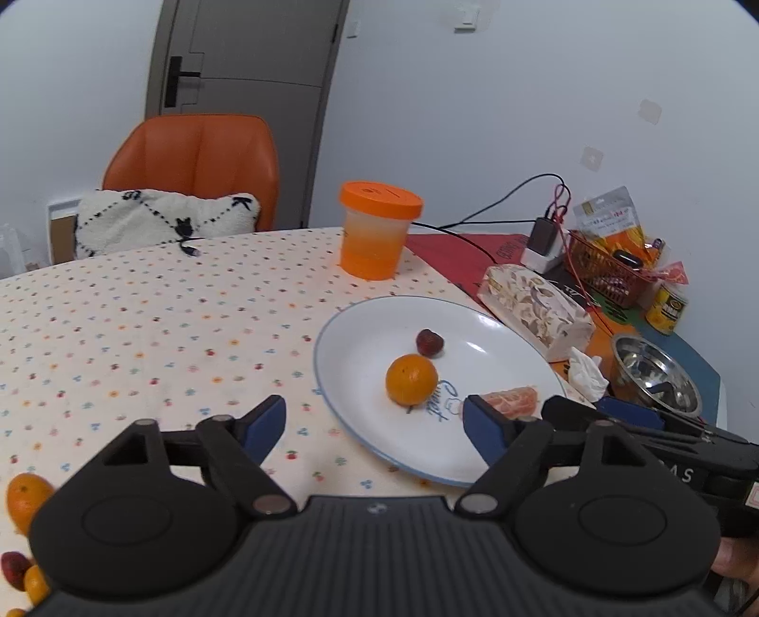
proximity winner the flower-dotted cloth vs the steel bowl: flower-dotted cloth
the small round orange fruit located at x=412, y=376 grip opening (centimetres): 3.9
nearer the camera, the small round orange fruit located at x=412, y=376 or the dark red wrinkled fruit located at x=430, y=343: small round orange fruit
